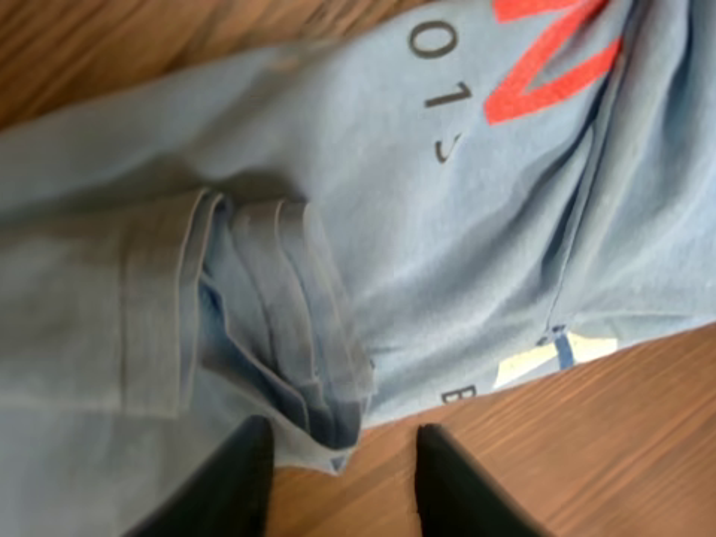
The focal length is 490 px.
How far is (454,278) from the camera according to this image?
17.3 cm

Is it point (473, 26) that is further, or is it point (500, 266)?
point (500, 266)

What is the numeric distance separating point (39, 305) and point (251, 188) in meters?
0.07

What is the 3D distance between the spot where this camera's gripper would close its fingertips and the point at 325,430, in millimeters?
80

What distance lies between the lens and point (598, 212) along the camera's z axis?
16.2 cm

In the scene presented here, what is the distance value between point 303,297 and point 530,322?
84 millimetres

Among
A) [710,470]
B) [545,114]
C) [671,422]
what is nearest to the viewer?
[545,114]

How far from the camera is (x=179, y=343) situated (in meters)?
0.14

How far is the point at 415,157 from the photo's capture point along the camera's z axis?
149mm

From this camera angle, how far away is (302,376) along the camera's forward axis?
16.6 cm

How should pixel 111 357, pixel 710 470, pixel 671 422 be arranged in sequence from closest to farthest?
1. pixel 111 357
2. pixel 671 422
3. pixel 710 470

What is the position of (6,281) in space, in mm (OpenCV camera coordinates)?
(-104, 4, 140)

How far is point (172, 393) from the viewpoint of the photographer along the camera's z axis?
0.456 feet

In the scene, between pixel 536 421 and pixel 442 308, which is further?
pixel 536 421

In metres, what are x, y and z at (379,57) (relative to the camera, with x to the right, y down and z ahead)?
(0.006, -0.059, 0.136)

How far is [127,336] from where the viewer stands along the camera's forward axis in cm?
13.6

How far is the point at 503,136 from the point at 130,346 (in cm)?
13.1

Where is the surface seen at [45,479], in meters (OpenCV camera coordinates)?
(-0.108, 0.073, 0.164)

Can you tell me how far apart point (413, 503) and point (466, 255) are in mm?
139

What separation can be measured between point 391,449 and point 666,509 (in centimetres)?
18.6

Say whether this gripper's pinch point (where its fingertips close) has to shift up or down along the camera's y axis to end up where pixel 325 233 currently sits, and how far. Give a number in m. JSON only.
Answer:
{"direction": "up", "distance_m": 0.045}

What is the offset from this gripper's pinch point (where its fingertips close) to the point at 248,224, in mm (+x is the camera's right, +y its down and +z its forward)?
(-30, -47, 49)

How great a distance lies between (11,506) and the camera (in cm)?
16.4

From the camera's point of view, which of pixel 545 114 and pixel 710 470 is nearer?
pixel 545 114

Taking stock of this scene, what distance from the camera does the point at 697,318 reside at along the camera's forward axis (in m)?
0.19

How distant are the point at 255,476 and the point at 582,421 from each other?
0.693ft

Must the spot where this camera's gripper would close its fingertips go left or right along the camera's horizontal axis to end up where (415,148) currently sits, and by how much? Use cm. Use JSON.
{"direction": "right", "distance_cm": 2.0}
